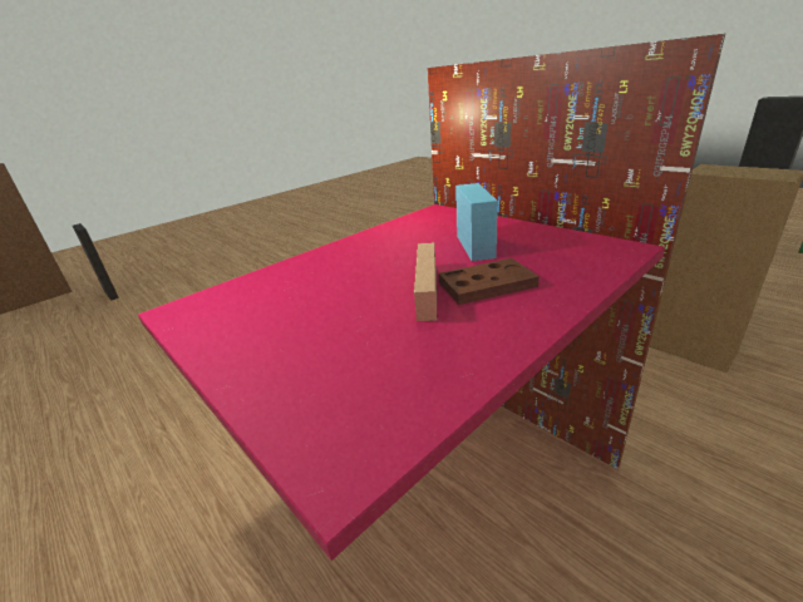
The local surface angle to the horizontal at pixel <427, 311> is 90°.
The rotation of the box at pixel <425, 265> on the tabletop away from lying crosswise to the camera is 86°.
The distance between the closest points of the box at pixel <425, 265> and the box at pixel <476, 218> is 0.089 m.
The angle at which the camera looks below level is 29°.
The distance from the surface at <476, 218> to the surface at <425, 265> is 0.194 m.
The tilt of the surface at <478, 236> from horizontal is 90°.
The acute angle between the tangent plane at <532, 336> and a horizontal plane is 0°.
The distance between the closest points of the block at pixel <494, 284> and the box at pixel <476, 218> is 0.061 m.
